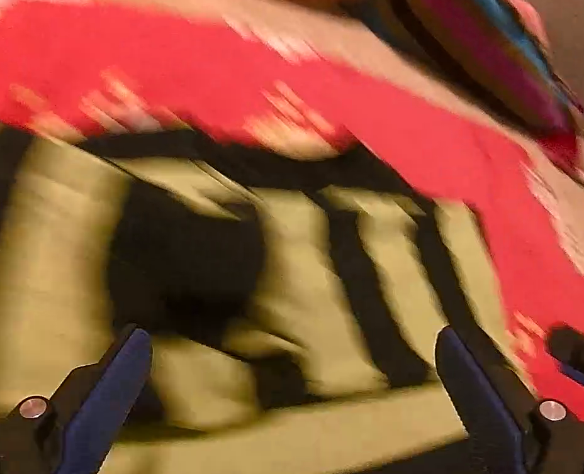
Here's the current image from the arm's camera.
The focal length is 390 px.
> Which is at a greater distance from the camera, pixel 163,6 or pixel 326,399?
pixel 163,6
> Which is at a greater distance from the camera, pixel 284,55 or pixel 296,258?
pixel 284,55
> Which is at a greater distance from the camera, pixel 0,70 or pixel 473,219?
pixel 473,219
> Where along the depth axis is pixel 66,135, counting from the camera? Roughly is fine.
around 9 in
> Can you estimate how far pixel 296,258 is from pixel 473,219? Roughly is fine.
around 8 in
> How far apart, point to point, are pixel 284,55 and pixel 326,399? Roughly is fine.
around 15 in
